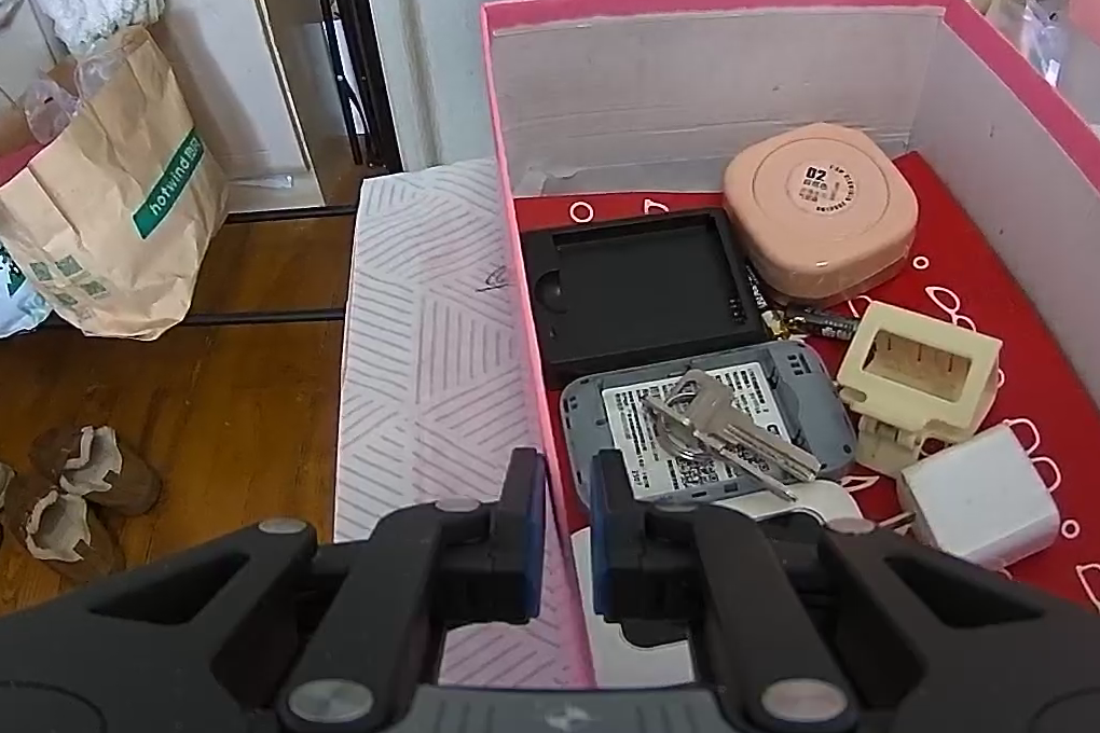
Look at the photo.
> Suppose a fan blew on the white charger at x=978, y=498 from the side that faces the centre of the picture. Which way would it get pushed, left or right?
Right
> If this photo were flipped left to right, which half would the brown paper bag at x=115, y=210 appear in, right or left?
Right
